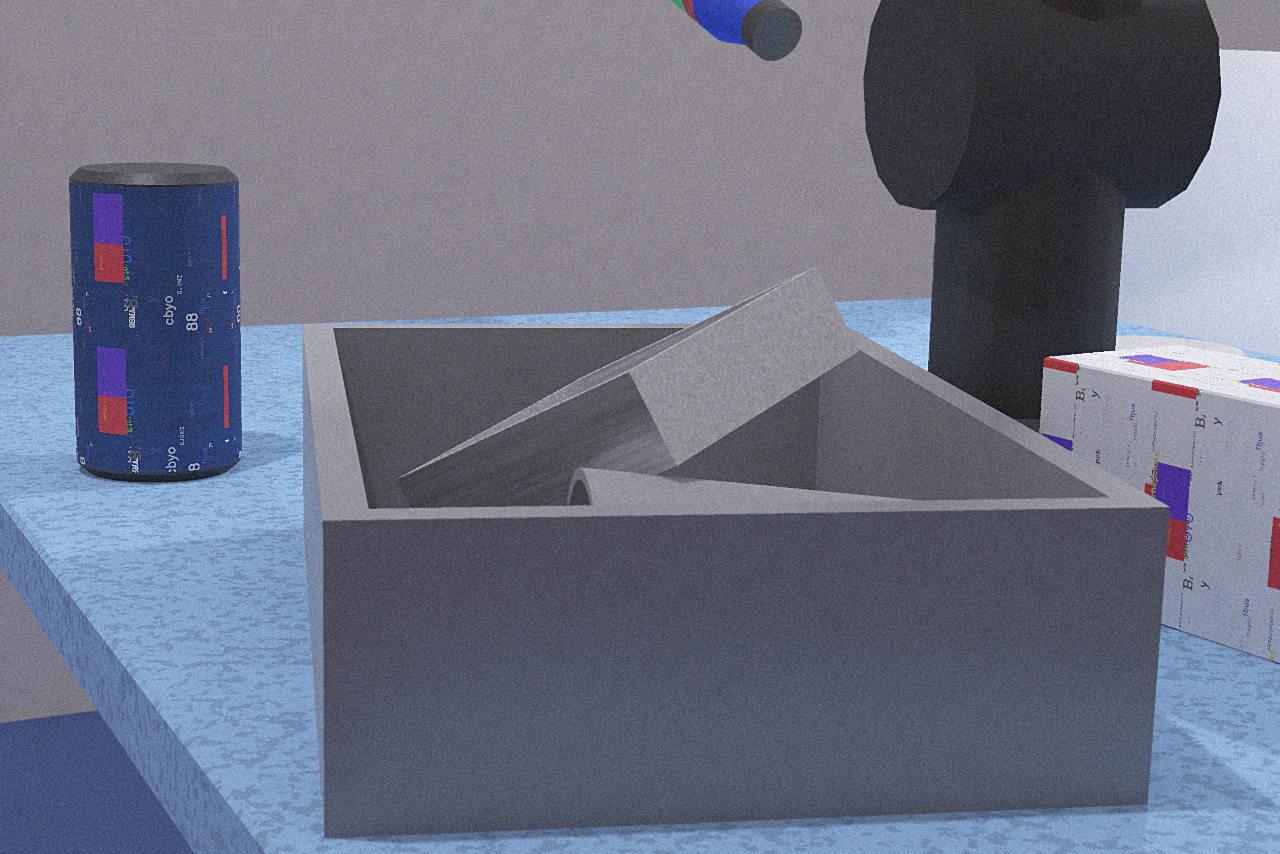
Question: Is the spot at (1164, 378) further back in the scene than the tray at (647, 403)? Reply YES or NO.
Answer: YES

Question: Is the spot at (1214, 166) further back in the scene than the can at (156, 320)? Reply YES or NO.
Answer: YES

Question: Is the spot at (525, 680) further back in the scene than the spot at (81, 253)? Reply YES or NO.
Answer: NO

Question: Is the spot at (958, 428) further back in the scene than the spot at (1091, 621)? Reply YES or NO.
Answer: YES

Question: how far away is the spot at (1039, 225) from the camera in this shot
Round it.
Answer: 32 inches

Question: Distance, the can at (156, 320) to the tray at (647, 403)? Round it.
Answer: 13 inches

